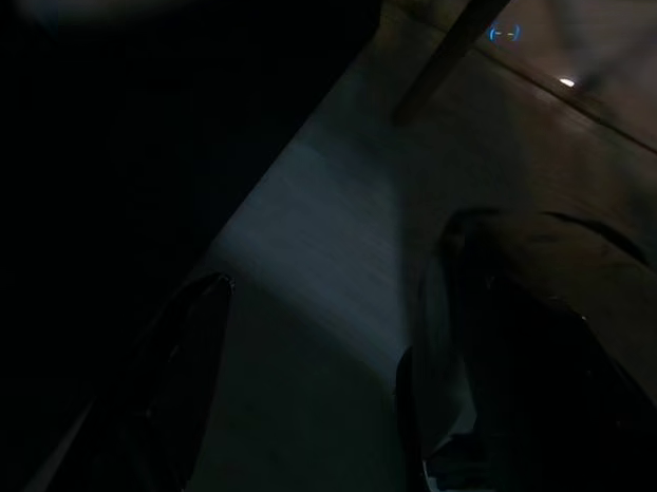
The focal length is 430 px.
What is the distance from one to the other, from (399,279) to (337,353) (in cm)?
10.8

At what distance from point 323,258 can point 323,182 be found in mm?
93

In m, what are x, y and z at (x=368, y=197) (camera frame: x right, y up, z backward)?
(0.047, 0.057, -0.514)

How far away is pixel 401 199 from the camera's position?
50.8 cm

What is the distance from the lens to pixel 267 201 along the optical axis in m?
0.515

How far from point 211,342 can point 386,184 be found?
1.448 feet

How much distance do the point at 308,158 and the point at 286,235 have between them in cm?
9.9

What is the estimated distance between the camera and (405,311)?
47.7cm

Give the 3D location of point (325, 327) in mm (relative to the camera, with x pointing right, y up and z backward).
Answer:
(-3, -92, -484)

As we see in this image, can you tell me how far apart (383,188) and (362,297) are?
0.132 metres

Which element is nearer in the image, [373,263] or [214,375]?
[214,375]

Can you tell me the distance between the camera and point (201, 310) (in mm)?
89

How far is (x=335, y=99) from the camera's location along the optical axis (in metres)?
0.544

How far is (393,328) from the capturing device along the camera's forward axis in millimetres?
476

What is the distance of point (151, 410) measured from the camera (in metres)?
0.066

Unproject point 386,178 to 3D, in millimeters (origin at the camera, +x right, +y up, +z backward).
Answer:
(69, 81, -516)

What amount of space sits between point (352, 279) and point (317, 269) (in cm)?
4.2

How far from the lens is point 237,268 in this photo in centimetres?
50.3

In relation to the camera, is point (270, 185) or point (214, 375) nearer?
point (214, 375)

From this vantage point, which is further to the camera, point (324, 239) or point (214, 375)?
point (324, 239)

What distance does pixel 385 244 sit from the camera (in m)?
0.501
